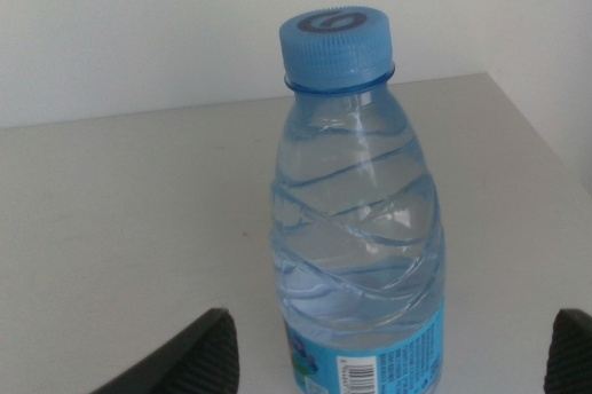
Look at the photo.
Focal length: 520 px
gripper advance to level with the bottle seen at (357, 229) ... 5.0 centimeters.
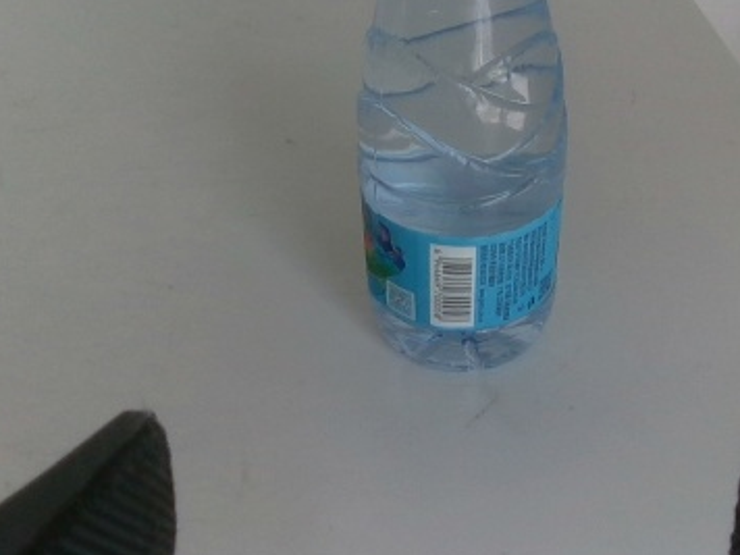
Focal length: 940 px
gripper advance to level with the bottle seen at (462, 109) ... 15.4 centimeters.
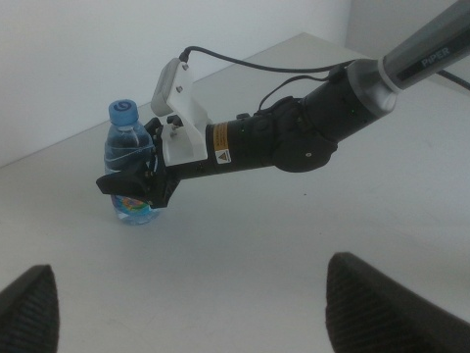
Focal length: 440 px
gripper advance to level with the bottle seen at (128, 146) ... 38.8 centimeters.
